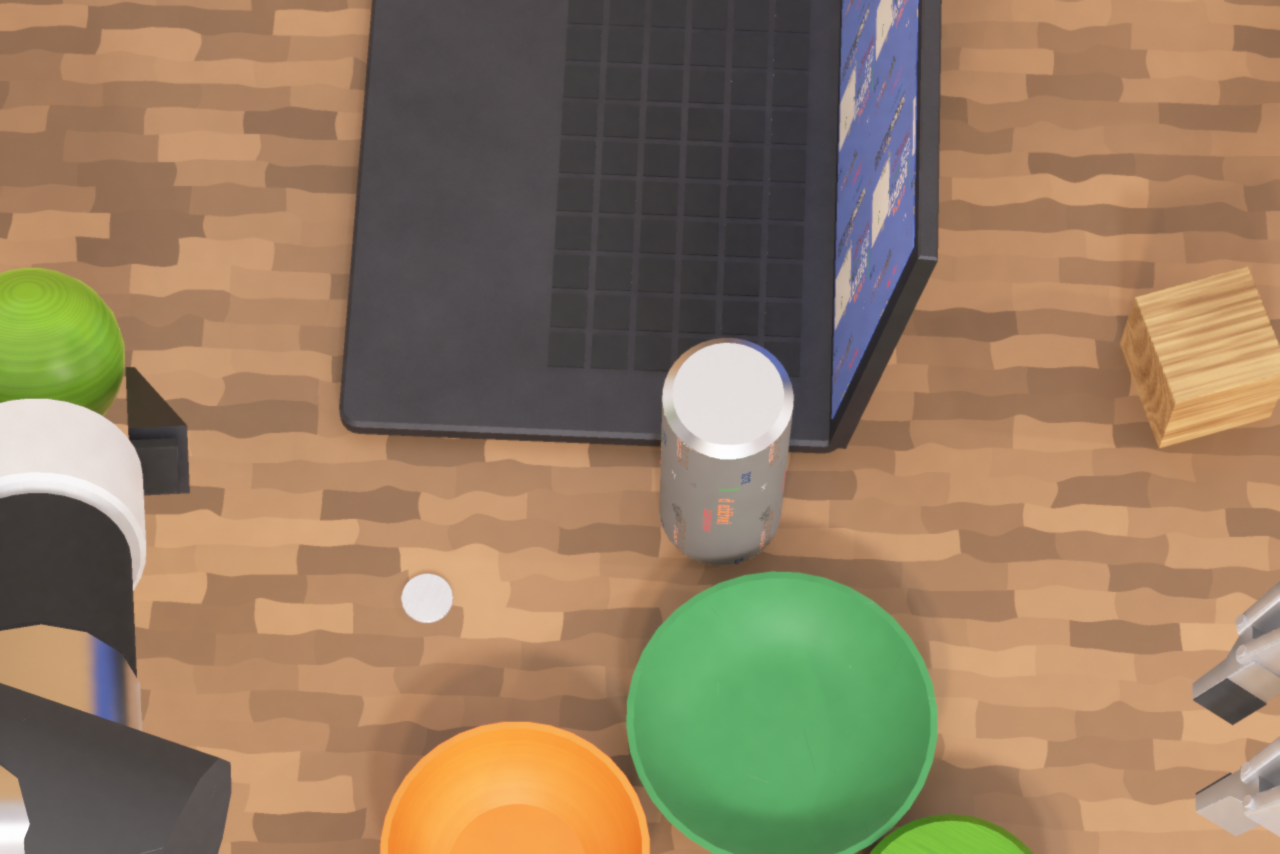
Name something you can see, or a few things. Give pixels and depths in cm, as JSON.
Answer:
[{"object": "bowl", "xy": [782, 717], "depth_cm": 156.5}, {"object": "block", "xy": [1202, 356], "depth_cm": 157.7}]

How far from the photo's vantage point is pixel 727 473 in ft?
4.884

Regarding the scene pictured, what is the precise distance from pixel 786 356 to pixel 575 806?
8.83 inches

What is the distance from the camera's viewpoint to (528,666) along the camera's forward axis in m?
1.577

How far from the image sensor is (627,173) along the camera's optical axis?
165.2 centimetres

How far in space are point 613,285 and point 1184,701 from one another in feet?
1.017

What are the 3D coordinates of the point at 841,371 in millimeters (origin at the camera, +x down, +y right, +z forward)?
(-24, 87, 1583)

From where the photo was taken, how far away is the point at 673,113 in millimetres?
1663

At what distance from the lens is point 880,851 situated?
151.1cm

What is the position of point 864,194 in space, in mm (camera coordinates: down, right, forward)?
(-99, 96, 1563)

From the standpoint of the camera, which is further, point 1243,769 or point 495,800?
point 495,800

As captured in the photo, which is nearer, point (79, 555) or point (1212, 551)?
point (79, 555)

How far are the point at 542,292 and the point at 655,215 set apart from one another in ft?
0.207

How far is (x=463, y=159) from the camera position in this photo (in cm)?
165.5

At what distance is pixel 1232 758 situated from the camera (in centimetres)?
156.3

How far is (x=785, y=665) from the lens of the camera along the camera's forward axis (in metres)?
1.574

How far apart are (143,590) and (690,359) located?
275mm

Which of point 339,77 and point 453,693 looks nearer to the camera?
point 453,693
